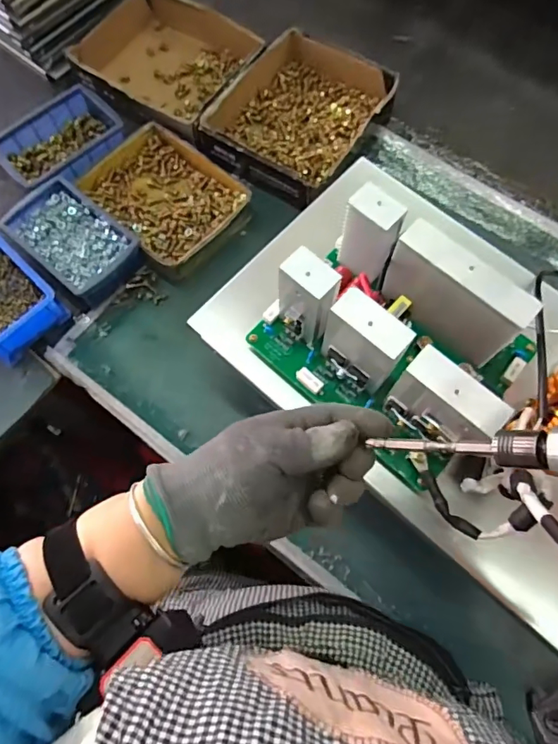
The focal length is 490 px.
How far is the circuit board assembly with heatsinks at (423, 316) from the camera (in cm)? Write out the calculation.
Endpoints: (278, 284), (493, 431)
Physical size ≈ 19.9 cm
Size in pixels = √((493 - 278)² + (431 - 284)²) = 260 px
Depth = focal length · physical size / size in pixels = 490 · 19.9 / 260 = 37.5 cm
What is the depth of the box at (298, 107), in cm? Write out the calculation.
Endpoints: (355, 54), (251, 180)
Physical size ≈ 21.1 cm
Size in pixels = √((355 - 251)² + (180 - 54)²) = 163 px
Depth = focal length · physical size / size in pixels = 490 · 21.1 / 163 = 63.4 cm
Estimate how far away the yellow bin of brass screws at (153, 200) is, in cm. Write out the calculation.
Endpoints: (119, 146), (219, 247)
Physical size ≈ 17.5 cm
Size in pixels = √((219 - 119)² + (247 - 146)²) = 142 px
Depth = focal length · physical size / size in pixels = 490 · 17.5 / 142 = 60.4 cm
